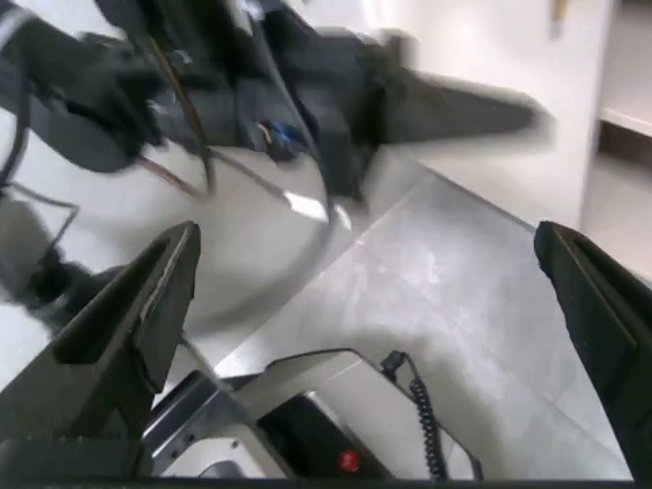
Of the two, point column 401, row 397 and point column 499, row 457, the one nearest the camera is point column 401, row 397.
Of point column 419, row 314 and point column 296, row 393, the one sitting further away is point column 419, row 314.
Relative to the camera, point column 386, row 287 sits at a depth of 1279 mm.
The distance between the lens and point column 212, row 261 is 1051 mm.
